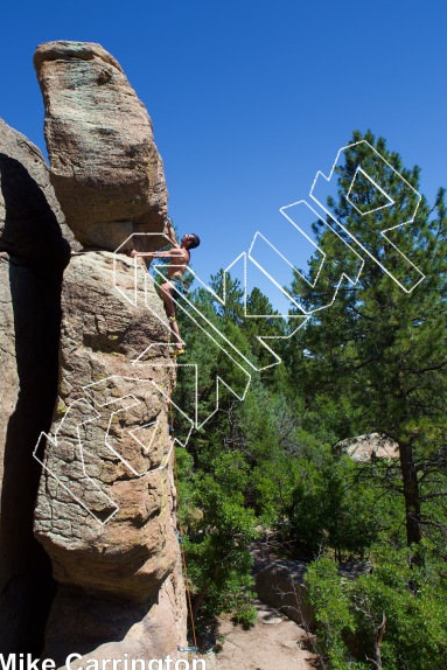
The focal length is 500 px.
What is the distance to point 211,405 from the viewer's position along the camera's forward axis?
17.5m

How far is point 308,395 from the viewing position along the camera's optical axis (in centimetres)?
1155

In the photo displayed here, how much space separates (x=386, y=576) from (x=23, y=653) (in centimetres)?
502

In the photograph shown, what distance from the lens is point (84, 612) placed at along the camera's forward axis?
4557 mm

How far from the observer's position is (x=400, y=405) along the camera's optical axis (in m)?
9.55

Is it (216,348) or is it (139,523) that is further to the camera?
(216,348)

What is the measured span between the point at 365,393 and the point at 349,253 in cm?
288

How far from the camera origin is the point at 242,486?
933 cm

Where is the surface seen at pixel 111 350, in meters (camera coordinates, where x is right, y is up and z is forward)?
(-0.98, -0.14, 4.36)

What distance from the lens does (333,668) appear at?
21.0 feet

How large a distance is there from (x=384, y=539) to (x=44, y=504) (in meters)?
7.79

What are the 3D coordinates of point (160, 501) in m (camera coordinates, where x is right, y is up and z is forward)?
(-0.56, -1.49, 4.49)

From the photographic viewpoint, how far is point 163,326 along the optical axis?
15.1ft

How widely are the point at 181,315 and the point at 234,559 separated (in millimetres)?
9139

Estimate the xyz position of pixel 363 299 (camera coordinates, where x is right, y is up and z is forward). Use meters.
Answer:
(2.75, 0.70, 9.84)

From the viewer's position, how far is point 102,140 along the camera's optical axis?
4553 mm

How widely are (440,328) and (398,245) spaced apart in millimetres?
1787

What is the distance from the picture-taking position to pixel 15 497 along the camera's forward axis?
15.3ft

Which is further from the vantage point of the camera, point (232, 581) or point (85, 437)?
point (232, 581)

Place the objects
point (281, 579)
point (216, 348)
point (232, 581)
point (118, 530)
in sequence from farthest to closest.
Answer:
1. point (216, 348)
2. point (281, 579)
3. point (232, 581)
4. point (118, 530)

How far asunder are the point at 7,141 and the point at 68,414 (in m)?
3.08

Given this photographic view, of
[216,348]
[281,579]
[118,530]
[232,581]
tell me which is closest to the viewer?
[118,530]
